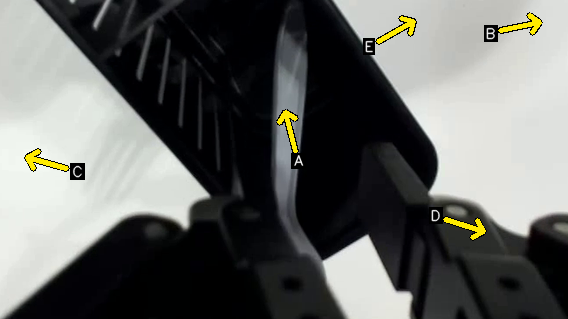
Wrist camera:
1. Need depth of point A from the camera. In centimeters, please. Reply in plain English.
Estimated at 22.5 centimeters.
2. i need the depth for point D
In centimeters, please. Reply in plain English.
12.9 centimeters, roughly.
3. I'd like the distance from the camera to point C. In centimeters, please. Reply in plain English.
I'd estimate 29.5 centimeters.
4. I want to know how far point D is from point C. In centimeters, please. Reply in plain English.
approx 23.1 centimeters
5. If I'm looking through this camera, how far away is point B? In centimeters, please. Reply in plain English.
The depth is 30.7 centimeters.
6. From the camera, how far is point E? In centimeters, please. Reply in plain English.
29.7 centimeters from the camera.
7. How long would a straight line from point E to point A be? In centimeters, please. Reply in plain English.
10.3 centimeters or so.
